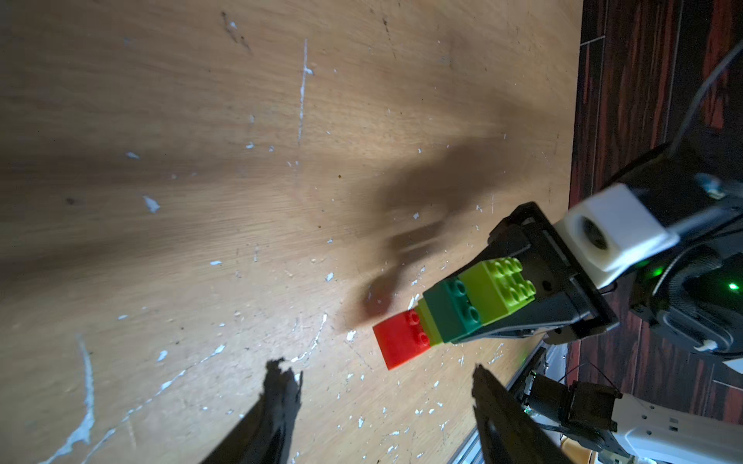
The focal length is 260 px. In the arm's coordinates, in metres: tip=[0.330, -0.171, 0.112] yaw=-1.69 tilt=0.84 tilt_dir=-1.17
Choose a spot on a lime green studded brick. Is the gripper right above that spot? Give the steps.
Lime green studded brick: at (499, 292)
Where the gripper would land: (270, 307)
Offset right in the picture ≈ 0.107 m
Offset up in the picture ≈ 0.009 m
Picture right, in the arm's axes = (cos(yaw), sin(yaw)) = (cos(-1.69), sin(-1.69)) = (-0.119, -0.993)
Picture up, in the arm's axes = (-sin(yaw), cos(yaw)) = (0.993, -0.119)
Move = offset right × picture right + offset up × picture up = 0.107 × (-0.119, -0.993) + 0.009 × (0.993, -0.119) = (-0.004, -0.107) m
New position = tip + move = (0.330, -0.171) + (-0.004, -0.107) = (0.326, -0.278) m
Length of the move = √((-0.004)² + (-0.107)²) = 0.107 m
Lined up (within 0.02 m)? 0.107 ≥ 0.02, so no
